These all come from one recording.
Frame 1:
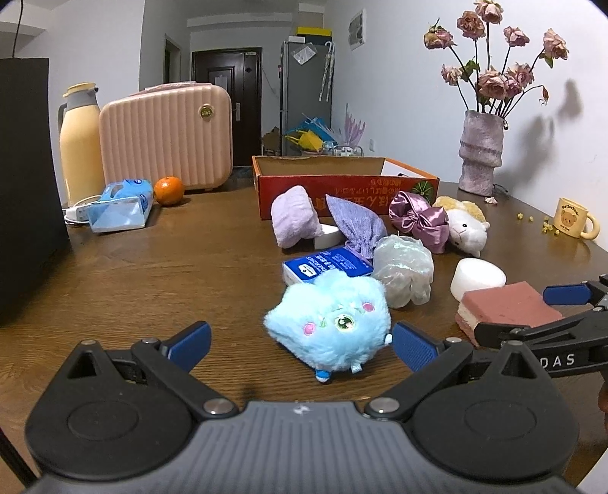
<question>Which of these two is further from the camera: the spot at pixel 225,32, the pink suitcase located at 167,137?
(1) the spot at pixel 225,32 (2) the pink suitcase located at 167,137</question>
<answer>1</answer>
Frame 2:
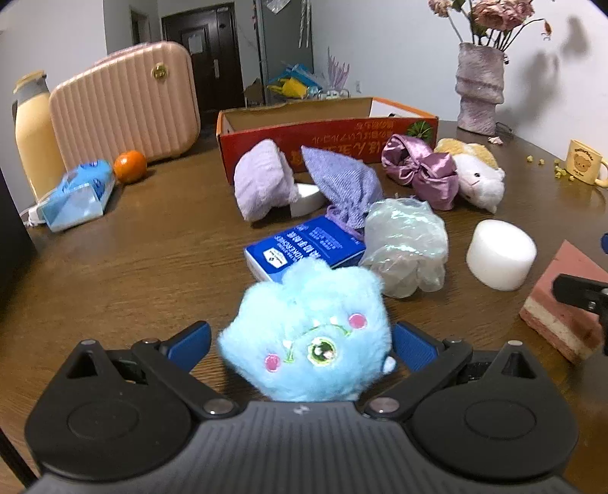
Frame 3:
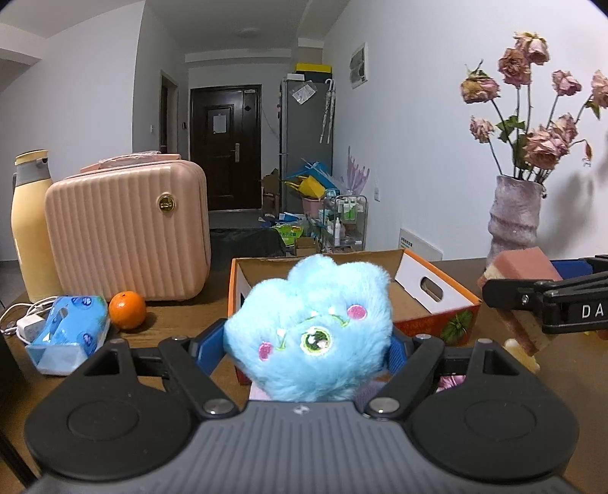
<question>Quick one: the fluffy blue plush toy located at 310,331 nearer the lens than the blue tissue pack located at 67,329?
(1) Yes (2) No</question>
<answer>1</answer>
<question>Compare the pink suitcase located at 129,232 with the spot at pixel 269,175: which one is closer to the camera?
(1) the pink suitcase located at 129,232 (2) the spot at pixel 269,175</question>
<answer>1</answer>
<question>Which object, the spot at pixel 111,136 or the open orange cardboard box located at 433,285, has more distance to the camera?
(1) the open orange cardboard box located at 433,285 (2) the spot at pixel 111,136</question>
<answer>2</answer>
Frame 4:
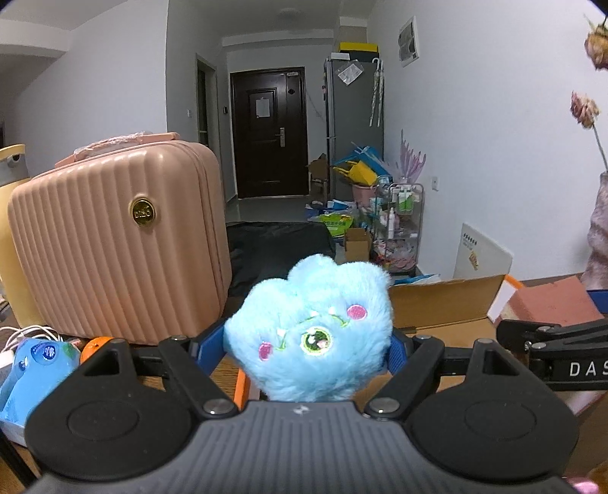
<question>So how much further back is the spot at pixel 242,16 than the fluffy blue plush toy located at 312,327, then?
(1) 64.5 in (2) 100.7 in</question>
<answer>2</answer>
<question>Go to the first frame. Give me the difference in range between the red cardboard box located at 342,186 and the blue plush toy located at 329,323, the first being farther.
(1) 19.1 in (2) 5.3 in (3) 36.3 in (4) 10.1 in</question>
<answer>4</answer>
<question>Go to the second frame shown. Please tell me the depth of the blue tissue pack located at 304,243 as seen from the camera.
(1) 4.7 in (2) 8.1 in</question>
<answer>2</answer>
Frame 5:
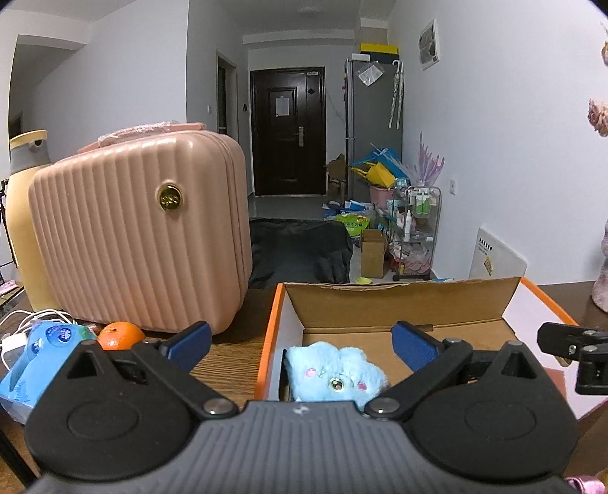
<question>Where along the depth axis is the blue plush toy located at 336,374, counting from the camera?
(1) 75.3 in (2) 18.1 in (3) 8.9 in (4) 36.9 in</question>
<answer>3</answer>
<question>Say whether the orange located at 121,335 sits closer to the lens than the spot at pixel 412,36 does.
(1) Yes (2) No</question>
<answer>1</answer>
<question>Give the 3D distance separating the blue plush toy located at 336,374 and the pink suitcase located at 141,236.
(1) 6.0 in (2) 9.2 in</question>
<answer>2</answer>
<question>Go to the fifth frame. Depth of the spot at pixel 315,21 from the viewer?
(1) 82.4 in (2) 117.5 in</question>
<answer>2</answer>
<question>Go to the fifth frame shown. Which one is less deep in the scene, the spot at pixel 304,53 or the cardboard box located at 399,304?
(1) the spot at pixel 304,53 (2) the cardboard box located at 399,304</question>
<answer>2</answer>
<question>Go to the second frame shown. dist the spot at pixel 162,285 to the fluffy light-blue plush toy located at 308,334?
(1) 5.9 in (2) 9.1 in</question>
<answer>1</answer>
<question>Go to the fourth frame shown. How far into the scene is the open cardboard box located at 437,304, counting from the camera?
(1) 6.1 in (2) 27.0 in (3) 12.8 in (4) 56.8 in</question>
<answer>3</answer>
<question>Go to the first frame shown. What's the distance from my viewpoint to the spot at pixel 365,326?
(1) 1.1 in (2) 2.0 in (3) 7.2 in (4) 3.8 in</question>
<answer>3</answer>
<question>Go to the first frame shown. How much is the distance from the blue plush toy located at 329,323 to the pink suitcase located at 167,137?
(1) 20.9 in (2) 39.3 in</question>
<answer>1</answer>
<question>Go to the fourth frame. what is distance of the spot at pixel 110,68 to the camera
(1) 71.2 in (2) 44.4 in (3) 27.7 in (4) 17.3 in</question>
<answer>1</answer>
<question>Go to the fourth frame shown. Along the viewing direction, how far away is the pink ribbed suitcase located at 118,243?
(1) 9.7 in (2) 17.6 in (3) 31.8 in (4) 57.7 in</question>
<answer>1</answer>
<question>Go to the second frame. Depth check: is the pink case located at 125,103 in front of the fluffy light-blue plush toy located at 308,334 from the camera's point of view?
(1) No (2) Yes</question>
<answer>1</answer>
